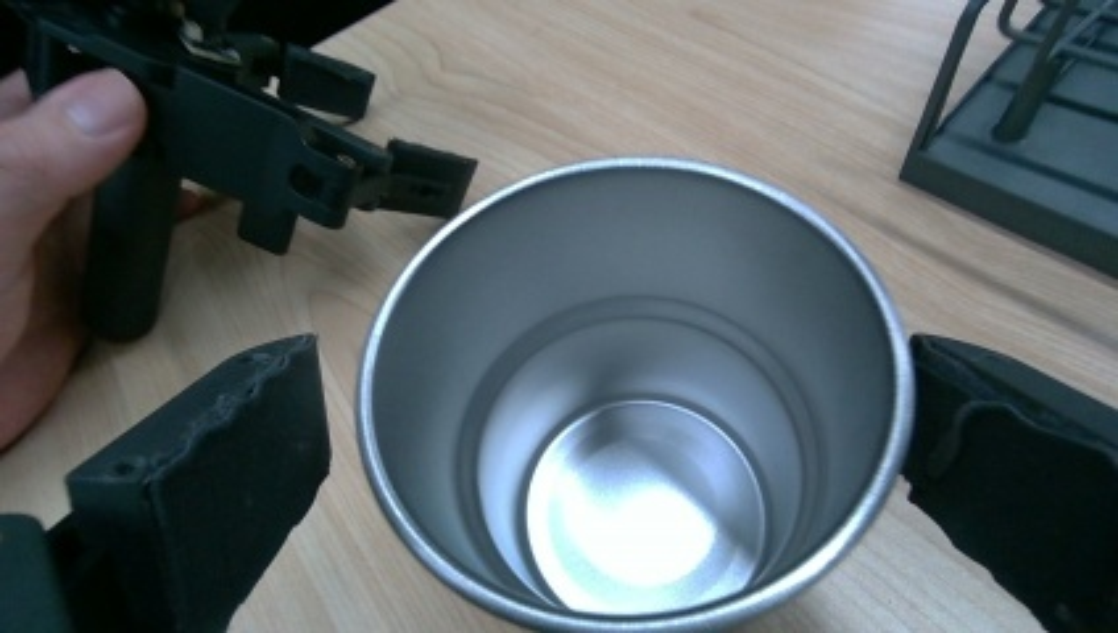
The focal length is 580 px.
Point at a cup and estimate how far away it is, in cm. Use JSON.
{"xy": [634, 389], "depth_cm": 14.1}
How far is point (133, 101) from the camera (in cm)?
14.8
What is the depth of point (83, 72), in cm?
14.8
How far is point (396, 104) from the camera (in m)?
0.281
